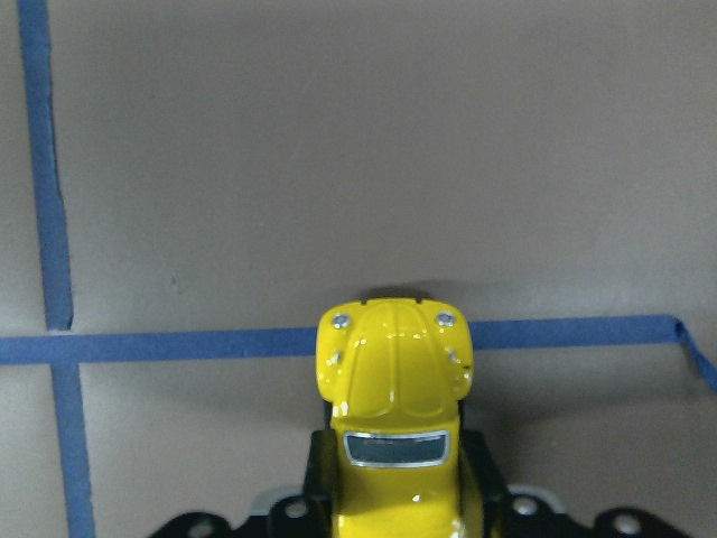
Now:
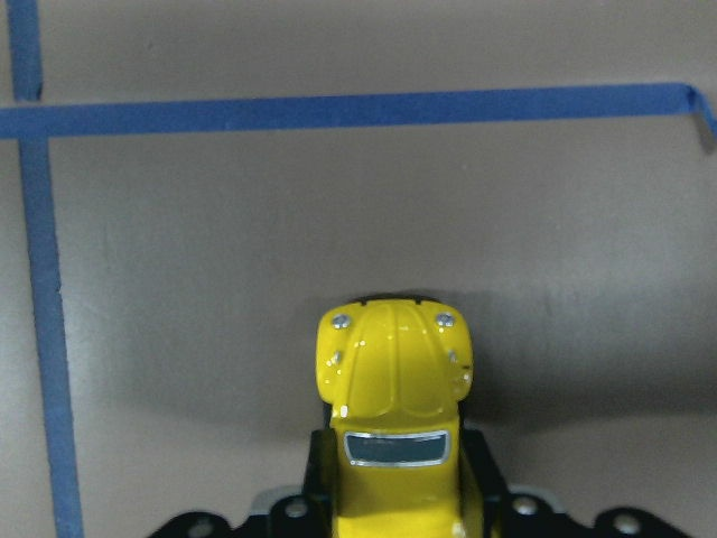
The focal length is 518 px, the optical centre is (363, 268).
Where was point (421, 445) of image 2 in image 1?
moved
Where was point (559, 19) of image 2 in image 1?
[554, 252]
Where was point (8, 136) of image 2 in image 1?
[40, 357]
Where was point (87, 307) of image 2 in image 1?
[116, 510]
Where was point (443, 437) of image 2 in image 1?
moved
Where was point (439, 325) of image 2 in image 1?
moved
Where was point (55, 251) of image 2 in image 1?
[85, 460]
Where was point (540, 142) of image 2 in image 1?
[537, 363]
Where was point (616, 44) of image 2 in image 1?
[608, 274]
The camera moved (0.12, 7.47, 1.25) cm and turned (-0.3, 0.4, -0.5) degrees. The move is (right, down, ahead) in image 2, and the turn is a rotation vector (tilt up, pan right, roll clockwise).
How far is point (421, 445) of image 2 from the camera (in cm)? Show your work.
Match in image 1: it moved, so can't triangulate
Depth by eye ~ 14.0 cm
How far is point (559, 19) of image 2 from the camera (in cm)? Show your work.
Match in image 1: (554, 252)
Lens distortion: small
With the camera's turn undone = (554, 252) rotated by (0.3, -0.4, 0.5) degrees = (550, 251)
Shift in y = 251 - 19 = 232 px
Pixels from centre = 251 - 268 = -17 px
Depth = (focal length * move down - pixels from centre * move ahead) / shift = (518 * 7.47 - (-17) * 1.25) / 232 = (3869.46 - (-21.25)) / 232 = 3890.71 / 232 = 16.8 cm
